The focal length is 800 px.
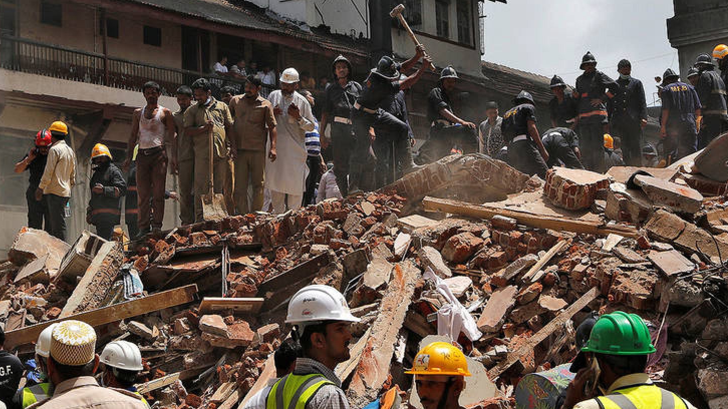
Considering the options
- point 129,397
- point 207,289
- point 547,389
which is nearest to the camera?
point 129,397

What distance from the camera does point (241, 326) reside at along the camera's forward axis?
8.29 metres

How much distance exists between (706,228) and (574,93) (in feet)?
18.8

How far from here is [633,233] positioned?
27.4ft

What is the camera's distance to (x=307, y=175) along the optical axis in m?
12.9

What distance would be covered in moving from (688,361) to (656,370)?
0.45 metres

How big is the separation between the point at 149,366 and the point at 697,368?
5.29 m

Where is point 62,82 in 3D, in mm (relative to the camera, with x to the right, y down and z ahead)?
(-7464, -3013, 19817)

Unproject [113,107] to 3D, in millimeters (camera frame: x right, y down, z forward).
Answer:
(-6310, -2448, 20168)

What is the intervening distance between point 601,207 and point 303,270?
11.7 ft

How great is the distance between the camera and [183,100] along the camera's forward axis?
11403 millimetres

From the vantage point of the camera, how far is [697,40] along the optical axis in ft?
67.9

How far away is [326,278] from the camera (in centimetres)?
866

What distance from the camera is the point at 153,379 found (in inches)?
322

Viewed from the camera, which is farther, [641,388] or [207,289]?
[207,289]

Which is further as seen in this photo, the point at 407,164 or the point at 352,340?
the point at 407,164

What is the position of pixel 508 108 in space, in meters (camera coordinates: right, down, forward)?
(5.67, -3.76, 31.09)

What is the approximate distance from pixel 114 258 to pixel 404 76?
5.35m

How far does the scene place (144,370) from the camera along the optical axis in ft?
26.7

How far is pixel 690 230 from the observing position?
8.04 meters

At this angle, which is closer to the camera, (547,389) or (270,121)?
(547,389)

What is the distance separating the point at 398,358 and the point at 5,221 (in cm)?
1456

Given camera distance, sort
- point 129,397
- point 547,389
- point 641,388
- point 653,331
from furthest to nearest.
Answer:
point 653,331
point 547,389
point 129,397
point 641,388
